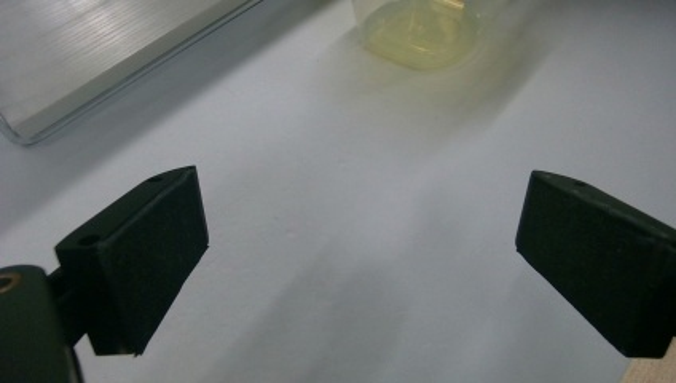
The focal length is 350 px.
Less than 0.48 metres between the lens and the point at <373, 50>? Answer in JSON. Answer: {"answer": true}
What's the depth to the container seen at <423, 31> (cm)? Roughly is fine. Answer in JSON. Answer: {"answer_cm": 22}
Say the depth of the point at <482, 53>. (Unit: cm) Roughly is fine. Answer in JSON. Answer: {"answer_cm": 20}
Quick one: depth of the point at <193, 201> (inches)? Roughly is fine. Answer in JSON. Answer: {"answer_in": 4}
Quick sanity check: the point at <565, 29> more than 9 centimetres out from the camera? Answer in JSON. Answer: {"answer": true}
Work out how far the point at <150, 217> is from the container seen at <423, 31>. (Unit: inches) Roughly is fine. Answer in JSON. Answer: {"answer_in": 8}
